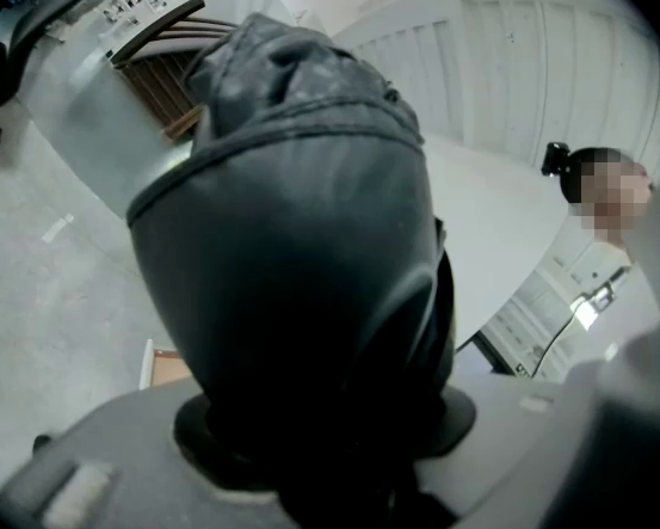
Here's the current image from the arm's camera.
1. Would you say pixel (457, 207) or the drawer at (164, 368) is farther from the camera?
pixel (457, 207)
